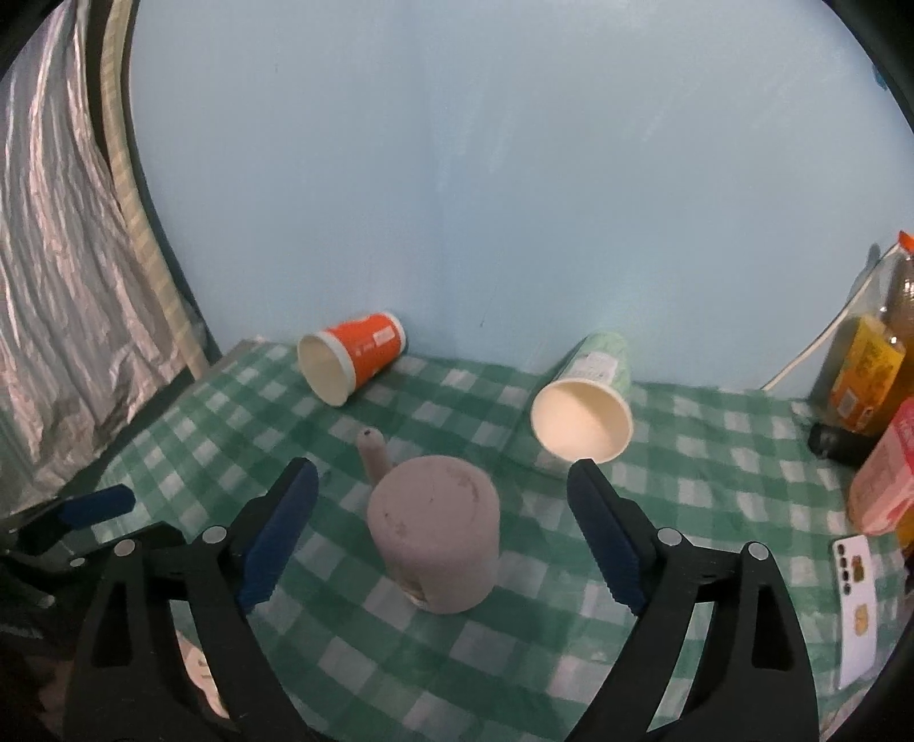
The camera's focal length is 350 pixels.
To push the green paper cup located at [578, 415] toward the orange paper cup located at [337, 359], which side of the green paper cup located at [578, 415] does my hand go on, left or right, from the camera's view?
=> right
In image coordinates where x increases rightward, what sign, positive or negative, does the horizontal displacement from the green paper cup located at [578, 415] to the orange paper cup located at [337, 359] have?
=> negative
